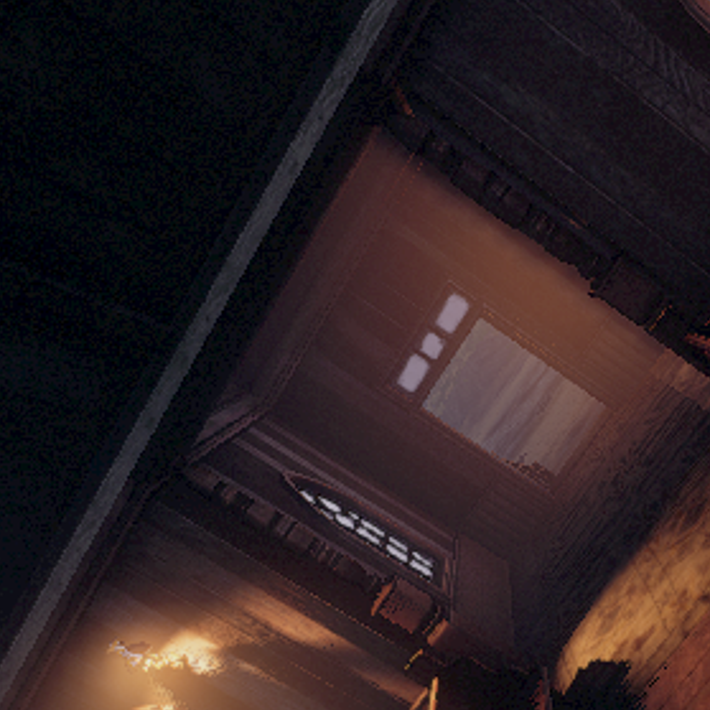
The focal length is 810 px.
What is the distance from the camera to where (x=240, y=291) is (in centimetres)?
677

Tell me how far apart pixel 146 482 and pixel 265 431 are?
3.25 metres

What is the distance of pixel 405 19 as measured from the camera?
21.0 feet

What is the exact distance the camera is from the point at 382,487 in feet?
35.7

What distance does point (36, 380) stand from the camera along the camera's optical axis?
6.72 meters

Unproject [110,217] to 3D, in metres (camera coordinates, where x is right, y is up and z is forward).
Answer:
(-1.65, 0.88, 6.45)

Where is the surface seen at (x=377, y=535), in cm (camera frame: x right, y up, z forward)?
(26, -207, 919)

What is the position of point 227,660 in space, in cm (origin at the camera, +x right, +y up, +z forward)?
(-115, -275, 722)

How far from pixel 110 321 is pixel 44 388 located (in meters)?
0.80

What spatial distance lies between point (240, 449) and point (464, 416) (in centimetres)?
2754

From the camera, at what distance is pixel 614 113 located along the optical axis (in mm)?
6261

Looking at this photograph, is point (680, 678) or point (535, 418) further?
point (535, 418)

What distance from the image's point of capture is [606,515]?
26.3 feet

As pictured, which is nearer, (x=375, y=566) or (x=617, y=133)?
(x=617, y=133)

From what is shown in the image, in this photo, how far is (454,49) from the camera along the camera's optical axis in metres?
6.41

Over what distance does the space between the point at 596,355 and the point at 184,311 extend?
5489 mm

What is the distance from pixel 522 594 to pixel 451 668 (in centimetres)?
357

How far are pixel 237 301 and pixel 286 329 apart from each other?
408 cm

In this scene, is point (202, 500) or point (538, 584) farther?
point (538, 584)

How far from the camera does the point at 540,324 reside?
1041 cm

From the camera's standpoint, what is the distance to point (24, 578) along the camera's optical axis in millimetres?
7464

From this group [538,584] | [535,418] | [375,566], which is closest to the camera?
[375,566]

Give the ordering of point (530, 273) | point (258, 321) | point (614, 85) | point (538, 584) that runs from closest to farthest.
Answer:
point (614, 85) < point (258, 321) < point (538, 584) < point (530, 273)
